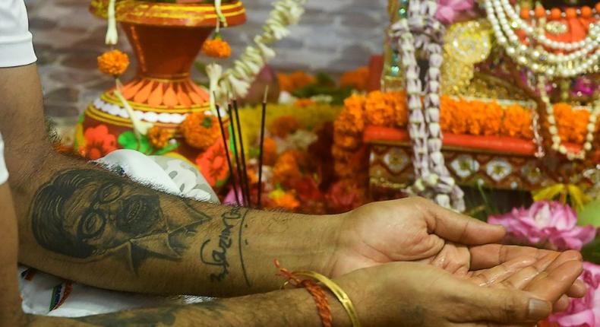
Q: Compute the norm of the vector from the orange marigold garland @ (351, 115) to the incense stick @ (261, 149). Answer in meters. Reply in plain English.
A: distance from the orange marigold garland @ (351, 115) to the incense stick @ (261, 149) is roughly 0.19 m
